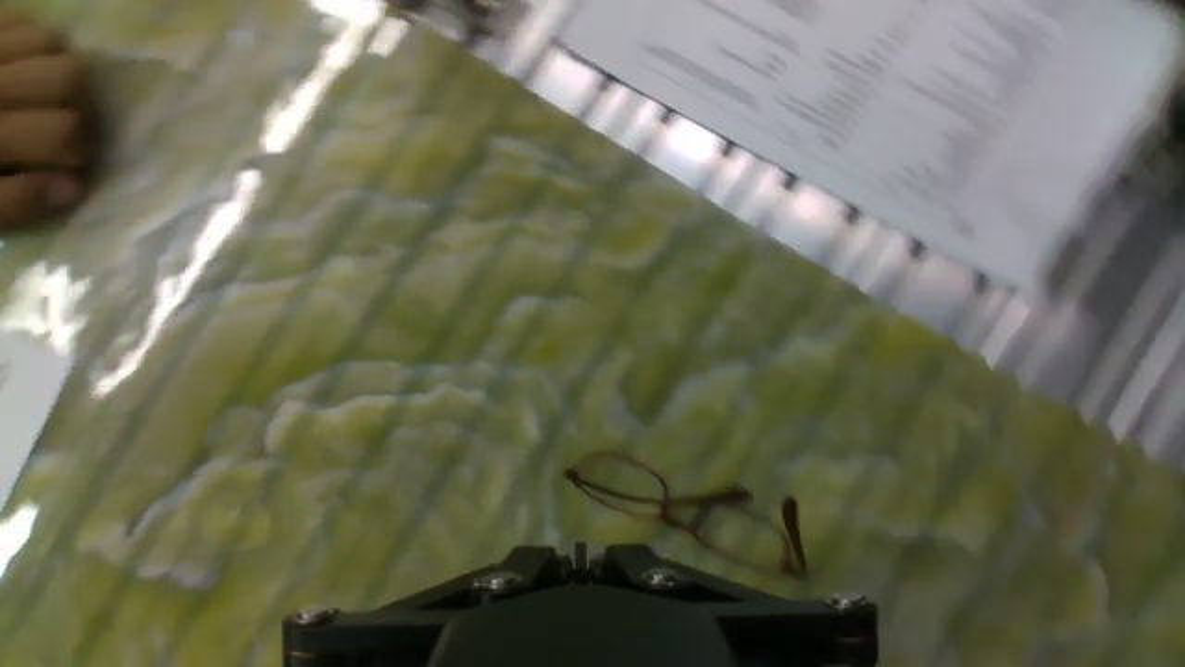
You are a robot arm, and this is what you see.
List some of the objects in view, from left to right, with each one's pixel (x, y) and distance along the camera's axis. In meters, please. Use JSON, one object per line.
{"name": "white printed paper", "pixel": [32, 373], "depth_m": 0.460}
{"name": "brown eyeglasses", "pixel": [613, 480], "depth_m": 0.452}
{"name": "white printed paper", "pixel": [980, 132], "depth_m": 0.465}

